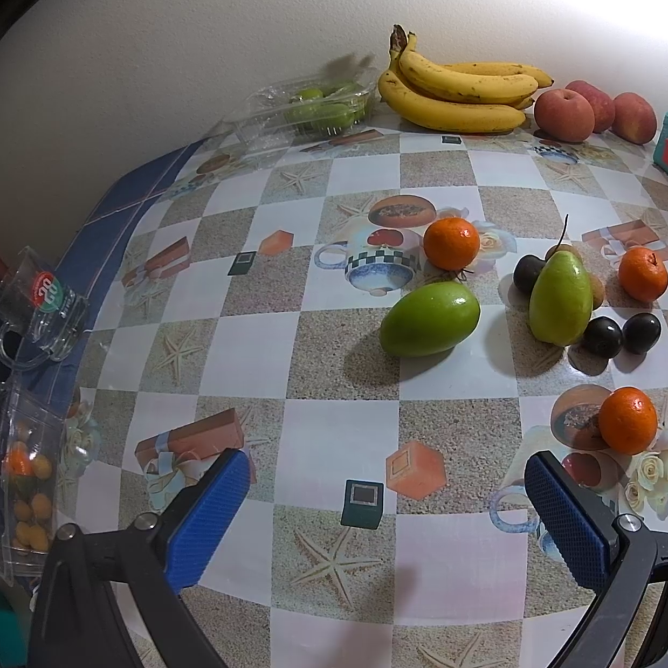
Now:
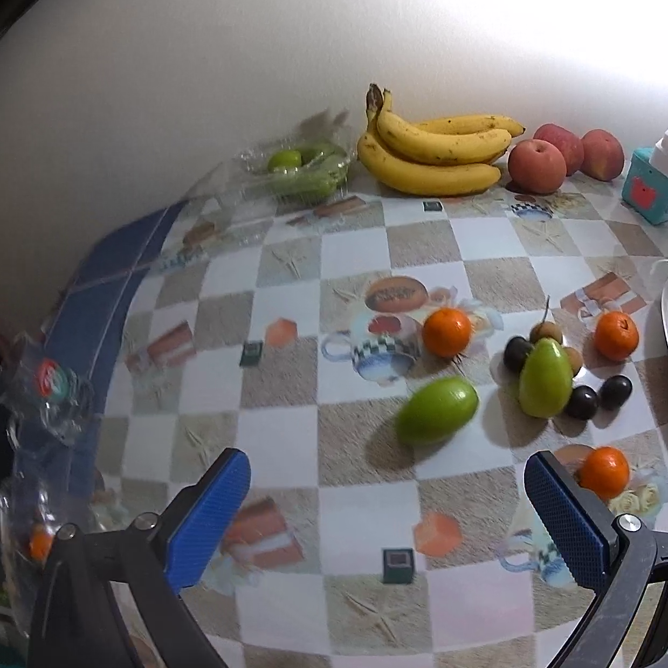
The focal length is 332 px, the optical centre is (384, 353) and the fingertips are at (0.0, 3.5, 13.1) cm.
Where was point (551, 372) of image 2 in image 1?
[568, 285]
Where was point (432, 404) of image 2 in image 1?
[425, 306]
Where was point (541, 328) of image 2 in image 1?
[558, 247]
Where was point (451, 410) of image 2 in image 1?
[447, 316]
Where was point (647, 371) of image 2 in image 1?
out of view
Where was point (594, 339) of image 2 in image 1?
[618, 277]
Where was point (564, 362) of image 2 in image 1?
[583, 281]
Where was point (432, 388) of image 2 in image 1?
[426, 290]
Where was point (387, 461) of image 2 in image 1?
[368, 375]
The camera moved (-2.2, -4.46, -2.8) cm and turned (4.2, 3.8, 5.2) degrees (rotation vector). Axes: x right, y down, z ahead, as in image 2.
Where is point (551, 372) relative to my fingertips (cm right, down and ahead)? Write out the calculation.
Same point in image 1: (568, 285)
Lens distortion: too large to triangulate
Depth by eye ≈ 19.0 cm
Right of the camera ≈ 10.5 cm
Down from the camera ≈ 1.2 cm
Offset = (right, down, depth) − fingertips = (10.5, 1.2, 19.0) − (0.0, 3.5, 13.1) = (10.5, -2.3, 5.9) cm
Is that point where the fingertips would close? no
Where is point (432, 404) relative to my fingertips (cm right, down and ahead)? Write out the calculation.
Same point in image 1: (425, 306)
Lens distortion: small
Without the rotation = (425, 306) rotated by (-4.2, -3.8, -5.2) degrees = (399, 328)
Disparity in y = 328 − 404 = -76 px
Pixels from centre = 328 − 353 = -25 px
Depth = (focal length × move down − pixels from centre × move ahead) / disparity = (332 × (-4.46) − (-25) × (-2.8)) / (-76) = (-1480.72 − 70) / (-76) = -1550.72 / (-76) = 20.4 cm
Right of the camera = (x − centre x) × depth / focal length = (432 − 384) × 20.4 / 332 = 2.9 cm
Down from the camera = (y − centre y) × depth / focal length = (404 − 353) × 20.4 / 332 = 3.1 cm
Offset = (right, down, depth) − fingertips = (2.9, 3.1, 20.4) − (0.0, 3.5, 13.1) = (2.9, -0.4, 7.3) cm
Is that point where the fingertips would close? no
